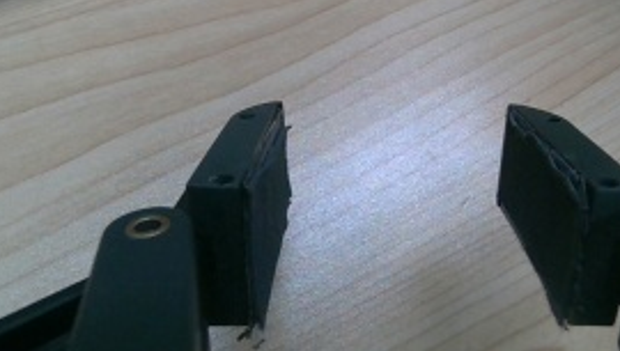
the spot at (552, 122) depth ... 9.1 cm
farther target (the spot at (31, 281), the spot at (63, 320)) ... the spot at (31, 281)
camera depth of the spot at (262, 19) ... 15.0 cm
distance the spot at (63, 320) to the spot at (262, 19) ... 10.4 cm
line length the spot at (444, 278) to the spot at (405, 292) ... 1.1 cm
farther target (the spot at (405, 292), the spot at (538, 248)) ... the spot at (405, 292)
estimated 3D distance, the spot at (538, 248) to the spot at (552, 122) ... 2.4 cm
